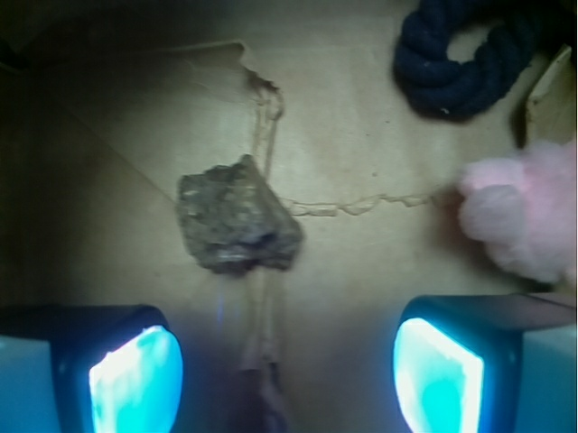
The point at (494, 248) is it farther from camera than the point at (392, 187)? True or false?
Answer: False.
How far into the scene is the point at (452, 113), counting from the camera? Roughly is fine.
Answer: 102mm.
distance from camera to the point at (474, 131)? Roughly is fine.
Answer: 109mm.
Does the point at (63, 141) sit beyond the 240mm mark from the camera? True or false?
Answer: False.
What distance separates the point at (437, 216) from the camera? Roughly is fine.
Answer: 107mm.
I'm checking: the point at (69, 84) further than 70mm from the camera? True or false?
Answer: True.
